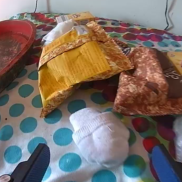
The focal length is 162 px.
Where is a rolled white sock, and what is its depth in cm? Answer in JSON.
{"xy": [99, 137], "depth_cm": 14.3}
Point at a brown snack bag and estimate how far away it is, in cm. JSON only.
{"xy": [151, 82], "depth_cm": 15.6}
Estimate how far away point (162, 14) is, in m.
0.336
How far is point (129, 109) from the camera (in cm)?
15.6
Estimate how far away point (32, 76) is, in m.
0.250
